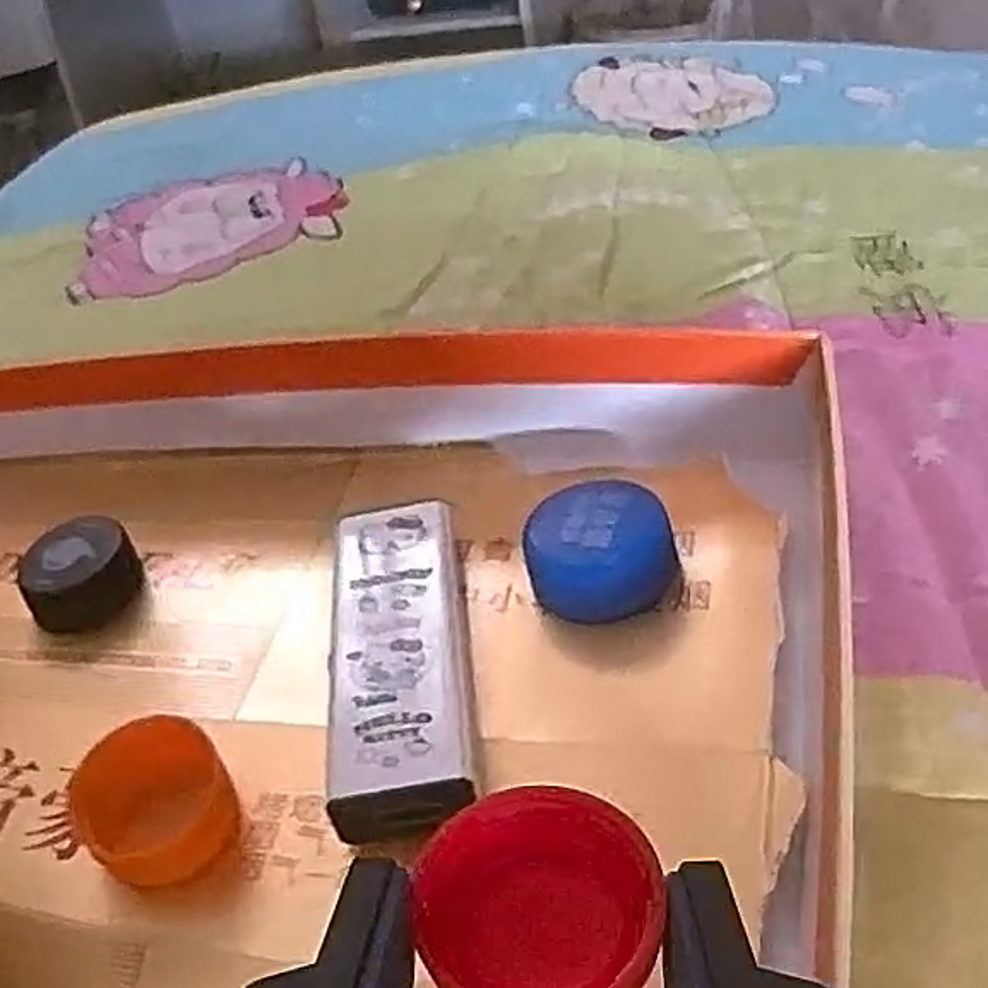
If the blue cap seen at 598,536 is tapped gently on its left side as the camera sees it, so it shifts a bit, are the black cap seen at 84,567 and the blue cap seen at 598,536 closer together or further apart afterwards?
Further apart.
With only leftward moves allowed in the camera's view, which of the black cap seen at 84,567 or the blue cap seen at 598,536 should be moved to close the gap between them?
The blue cap.
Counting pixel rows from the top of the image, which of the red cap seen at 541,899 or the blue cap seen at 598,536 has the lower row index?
The blue cap.
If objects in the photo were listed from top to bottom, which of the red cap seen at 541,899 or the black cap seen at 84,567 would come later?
The red cap.
